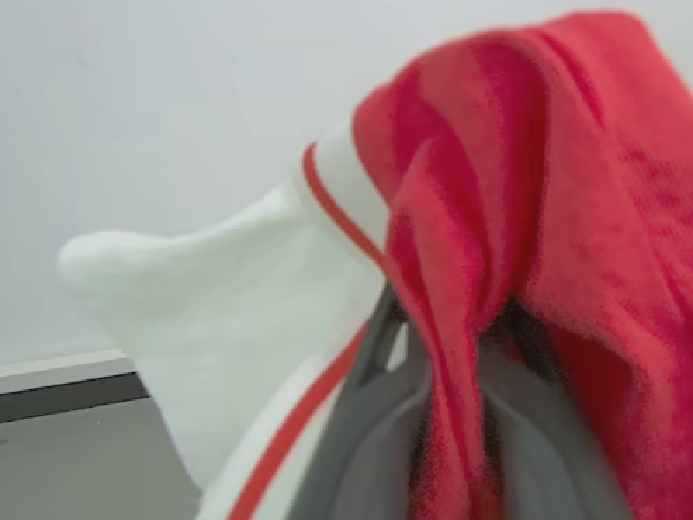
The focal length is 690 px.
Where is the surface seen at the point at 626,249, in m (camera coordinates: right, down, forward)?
(0.033, -0.001, 0.077)

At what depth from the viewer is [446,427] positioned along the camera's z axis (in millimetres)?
85

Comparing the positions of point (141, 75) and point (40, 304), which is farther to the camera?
point (40, 304)

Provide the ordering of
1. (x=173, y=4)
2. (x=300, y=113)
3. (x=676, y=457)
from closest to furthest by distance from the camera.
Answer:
(x=676, y=457) → (x=173, y=4) → (x=300, y=113)

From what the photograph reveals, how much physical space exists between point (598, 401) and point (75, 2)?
550 millimetres

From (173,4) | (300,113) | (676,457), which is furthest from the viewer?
(300,113)

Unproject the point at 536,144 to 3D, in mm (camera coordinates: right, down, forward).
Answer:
(25, -15, 86)

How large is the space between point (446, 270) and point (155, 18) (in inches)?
20.88

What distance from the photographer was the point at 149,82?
0.58 meters

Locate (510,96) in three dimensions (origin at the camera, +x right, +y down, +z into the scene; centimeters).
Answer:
(2.1, -2.1, 8.5)

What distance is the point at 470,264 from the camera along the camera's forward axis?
89 millimetres

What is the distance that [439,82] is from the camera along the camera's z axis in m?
0.09

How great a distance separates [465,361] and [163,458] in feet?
2.23

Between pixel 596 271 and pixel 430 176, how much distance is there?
0.03m

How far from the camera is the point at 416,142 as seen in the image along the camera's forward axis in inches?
3.87

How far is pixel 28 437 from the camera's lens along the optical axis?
0.73m

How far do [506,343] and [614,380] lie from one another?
15 mm

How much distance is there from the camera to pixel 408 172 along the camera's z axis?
0.10 metres

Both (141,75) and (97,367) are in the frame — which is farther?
(97,367)

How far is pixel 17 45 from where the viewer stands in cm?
54.2

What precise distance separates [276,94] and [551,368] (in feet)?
1.84

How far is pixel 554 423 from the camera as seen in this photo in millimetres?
79

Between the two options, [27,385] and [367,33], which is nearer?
[367,33]
